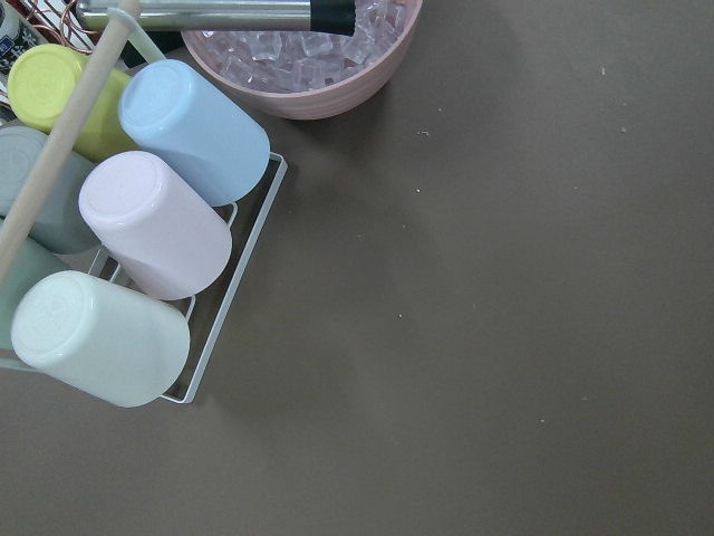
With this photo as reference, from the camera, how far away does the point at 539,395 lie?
397 millimetres

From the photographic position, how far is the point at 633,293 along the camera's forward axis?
40.7 cm

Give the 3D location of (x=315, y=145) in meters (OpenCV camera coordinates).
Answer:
(-0.039, -0.115, 0.475)

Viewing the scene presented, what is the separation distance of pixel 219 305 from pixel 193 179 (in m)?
0.132

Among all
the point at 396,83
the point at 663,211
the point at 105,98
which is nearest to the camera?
the point at 105,98

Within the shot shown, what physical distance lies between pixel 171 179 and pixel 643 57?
414 mm

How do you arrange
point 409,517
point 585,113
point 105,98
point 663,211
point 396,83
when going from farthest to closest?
point 396,83
point 585,113
point 663,211
point 409,517
point 105,98

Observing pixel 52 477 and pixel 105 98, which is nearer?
pixel 105 98

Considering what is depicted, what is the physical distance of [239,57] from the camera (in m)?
0.436

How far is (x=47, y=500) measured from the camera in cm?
42.1

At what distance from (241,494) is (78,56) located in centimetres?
33.1

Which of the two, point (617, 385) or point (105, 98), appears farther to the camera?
point (617, 385)

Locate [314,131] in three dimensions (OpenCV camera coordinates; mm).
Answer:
(-40, -129, 478)

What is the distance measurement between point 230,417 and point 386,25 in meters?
0.344

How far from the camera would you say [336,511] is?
39.3 cm

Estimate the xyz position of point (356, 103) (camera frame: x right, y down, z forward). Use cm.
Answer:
(-0.1, -14.0, 43.4)

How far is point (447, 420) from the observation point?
15.77 inches

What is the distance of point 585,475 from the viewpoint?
0.379 meters

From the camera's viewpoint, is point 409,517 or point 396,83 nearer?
point 409,517

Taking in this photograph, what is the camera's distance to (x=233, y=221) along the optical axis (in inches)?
18.21

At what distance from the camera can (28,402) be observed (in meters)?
0.445

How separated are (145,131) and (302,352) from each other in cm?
20.6

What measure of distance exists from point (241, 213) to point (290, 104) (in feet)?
0.371
